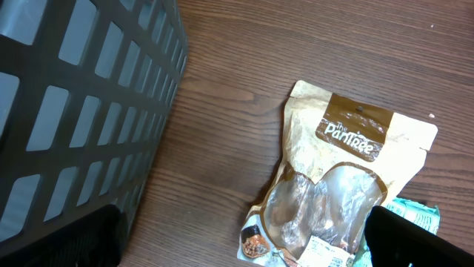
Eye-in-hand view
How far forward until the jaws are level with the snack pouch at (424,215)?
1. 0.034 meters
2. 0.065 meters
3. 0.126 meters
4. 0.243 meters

3

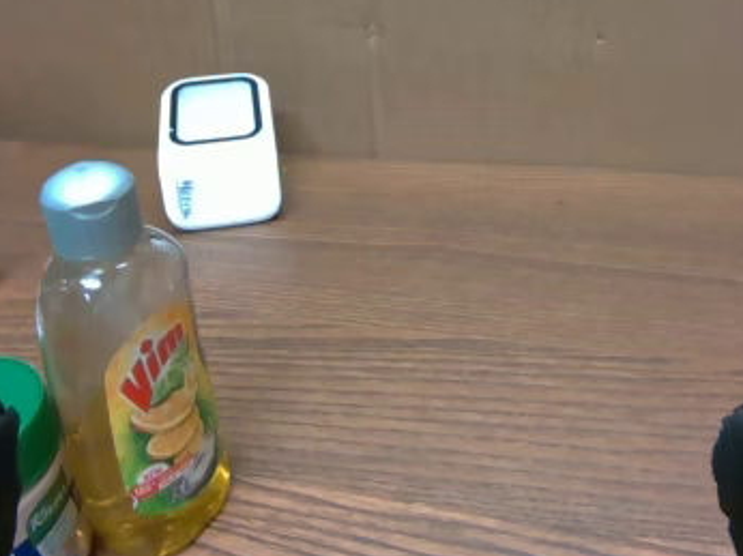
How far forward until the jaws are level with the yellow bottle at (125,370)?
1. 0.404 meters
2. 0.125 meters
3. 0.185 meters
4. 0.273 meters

2

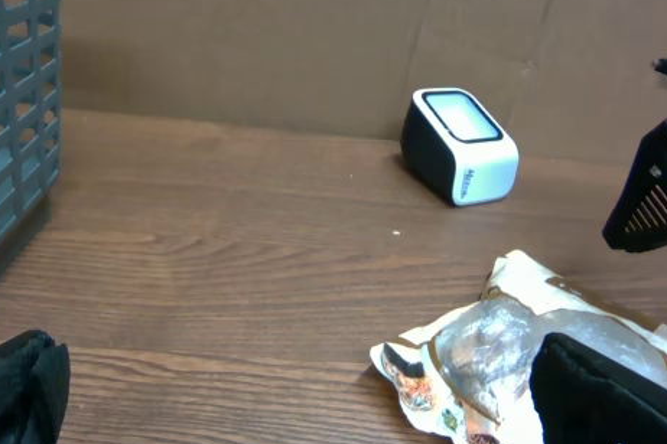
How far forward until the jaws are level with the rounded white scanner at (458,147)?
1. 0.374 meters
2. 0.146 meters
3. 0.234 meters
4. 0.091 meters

1

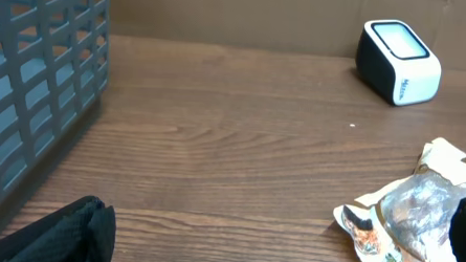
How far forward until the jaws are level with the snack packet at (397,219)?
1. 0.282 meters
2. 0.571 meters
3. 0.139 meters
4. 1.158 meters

3

